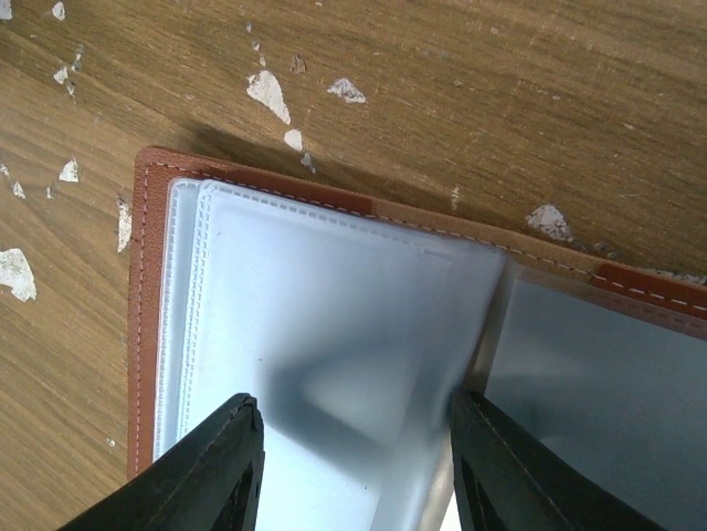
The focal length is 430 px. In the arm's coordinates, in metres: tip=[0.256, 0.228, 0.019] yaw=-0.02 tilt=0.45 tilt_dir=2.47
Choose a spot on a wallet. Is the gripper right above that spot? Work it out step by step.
Wallet: pixel (343, 306)
Spot straight below the gripper: (362, 408)
Offset right in the image ≈ -0.003 m
Offset up in the image ≈ 0.024 m
Image right, in the arm's axes = (cos(yaw), sin(yaw)) = (cos(-0.02), sin(-0.02)) = (1.000, -0.020)
Image up, in the arm's axes = (-sin(yaw), cos(yaw)) = (0.020, 1.000)
Move = offset right * image right + offset up * image up = -0.003 * (1.000, -0.020) + 0.024 * (0.020, 1.000) = (-0.003, 0.024) m
Target = tip + move = (0.256, 0.228) + (-0.003, 0.024) = (0.253, 0.252) m
Distance to move = sqrt((-0.003)^2 + 0.024^2) = 0.024 m
Lined up (within 0.02 m)? 0.024 >= 0.02, so no
